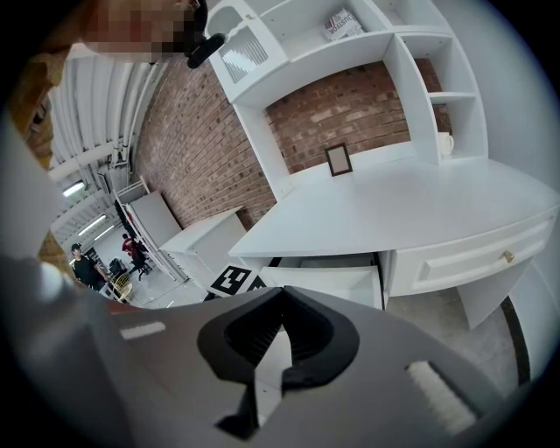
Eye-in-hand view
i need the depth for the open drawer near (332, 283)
It's roughly 0.321 metres from the lens.

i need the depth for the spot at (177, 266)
It's roughly 1.659 metres from the lens.

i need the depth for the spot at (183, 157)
It's roughly 1.117 metres from the lens.

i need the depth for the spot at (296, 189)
It's roughly 0.711 metres from the lens.

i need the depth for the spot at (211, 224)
It's roughly 0.981 metres from the lens.

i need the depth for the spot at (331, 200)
It's roughly 0.395 metres from the lens.

